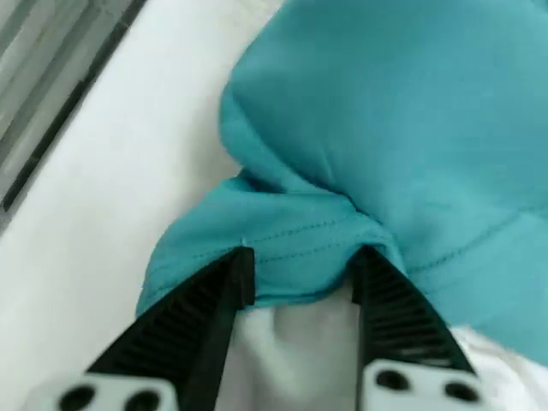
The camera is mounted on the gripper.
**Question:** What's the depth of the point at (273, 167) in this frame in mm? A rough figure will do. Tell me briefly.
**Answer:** 142 millimeters or so.

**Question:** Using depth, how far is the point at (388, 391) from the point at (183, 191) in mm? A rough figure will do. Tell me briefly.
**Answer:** Straight line: 156 millimeters.

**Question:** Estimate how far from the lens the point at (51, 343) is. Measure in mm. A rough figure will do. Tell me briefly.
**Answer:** 224 millimeters.

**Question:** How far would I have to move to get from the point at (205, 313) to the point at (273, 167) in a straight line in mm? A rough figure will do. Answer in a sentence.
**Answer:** They're about 61 millimeters apart.

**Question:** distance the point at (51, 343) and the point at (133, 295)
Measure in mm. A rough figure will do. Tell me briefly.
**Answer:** Straight line: 62 millimeters.

